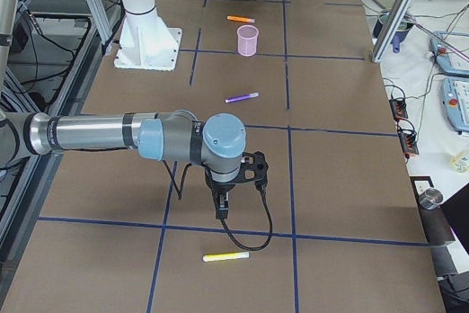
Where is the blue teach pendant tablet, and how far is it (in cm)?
(454, 53), 154.5 cm
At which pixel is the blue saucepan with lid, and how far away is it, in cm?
(402, 29), 162.4 cm
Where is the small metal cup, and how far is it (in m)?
(430, 199), 1.088 m
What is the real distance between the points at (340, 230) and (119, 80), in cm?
101.9
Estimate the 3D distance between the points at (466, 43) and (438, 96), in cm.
58.8
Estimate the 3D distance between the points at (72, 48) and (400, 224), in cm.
250.7
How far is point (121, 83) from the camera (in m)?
1.371
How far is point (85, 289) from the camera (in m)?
0.923
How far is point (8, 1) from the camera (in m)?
0.564
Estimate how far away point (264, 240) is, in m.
1.001
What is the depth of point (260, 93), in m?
1.334
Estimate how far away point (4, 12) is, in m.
0.566
